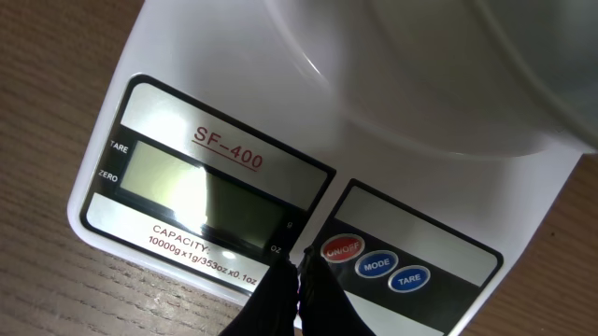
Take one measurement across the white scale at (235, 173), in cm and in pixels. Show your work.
Physical size ≈ 15.1 cm
Opposite edges: (107, 93), (516, 261)
Apparent size = √((516 - 107)² + (261 - 93)²) = 442 px
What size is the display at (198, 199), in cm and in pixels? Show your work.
Physical size ≈ 5.1 cm
Opposite edges: (128, 164), (270, 236)
Apparent size = √((270 - 128)² + (236 - 164)²) = 159 px
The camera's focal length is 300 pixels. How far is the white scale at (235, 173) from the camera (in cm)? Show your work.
Depth = focal length · physical size / apparent size = 300 · 15.1 / 442 = 10.2 cm
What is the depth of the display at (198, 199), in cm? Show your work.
Depth = focal length · physical size / apparent size = 300 · 5.1 / 159 = 9.6 cm
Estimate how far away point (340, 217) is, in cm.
10.4
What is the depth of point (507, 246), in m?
0.11
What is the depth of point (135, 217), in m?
0.10
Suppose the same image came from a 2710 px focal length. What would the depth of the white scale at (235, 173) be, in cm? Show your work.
Depth = focal length · physical size / apparent size = 2710 · 15.1 / 442 = 92.6 cm
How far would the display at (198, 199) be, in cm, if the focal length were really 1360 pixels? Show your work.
Depth = focal length · physical size / apparent size = 1360 · 5.1 / 159 = 43.6 cm
